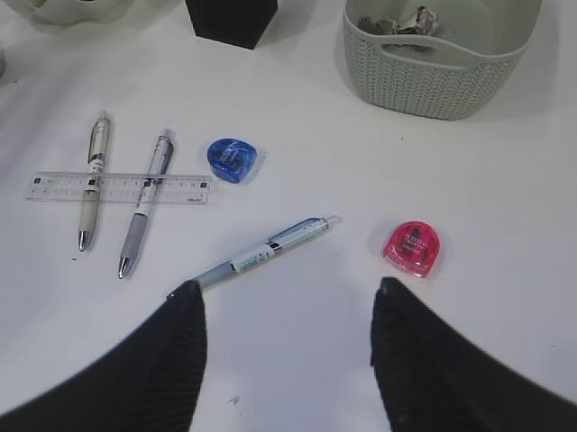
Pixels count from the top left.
Prompt: Give the horizontal offset in the image from the fingertips to the pink sharpener.
Response: Right by 101 millimeters

Prompt: How far does the TCP still need to travel forward to reach the level of the pink sharpener?
Response: Around 190 millimeters

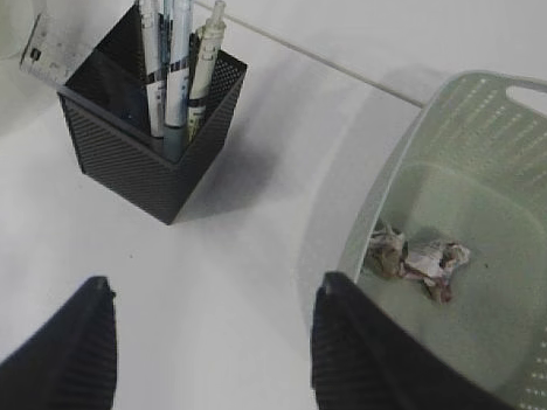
Prompt: Give the horizontal offset in the image from the fingertips to the ruler @ <49, 46>.
Response: Left by 73 millimeters

Prompt: How far does the TCP still need to travel forward to reach the level of the ruler @ <49, 46>?
Response: Around 174 millimeters

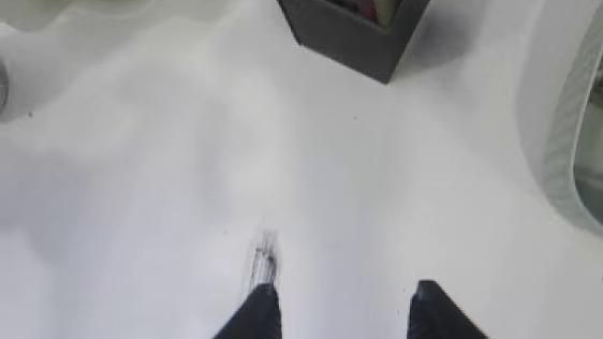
Prompt: Give the horizontal offset in the image from the fingertips to the basket @ <558, 155>.
Response: Right by 120 millimeters

Prompt: How far does the TCP still need to travel forward to reach the level of the holder @ <347, 13>?
Response: Around 176 millimeters

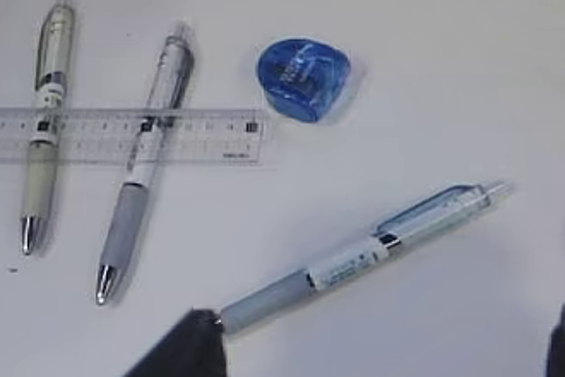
Prompt: Give the horizontal offset in the image from the fingertips to the blue pen.
Response: Left by 5 millimeters

Prompt: How far does the TCP still need to travel forward to reach the level of the blue sharpener?
Response: Around 269 millimeters

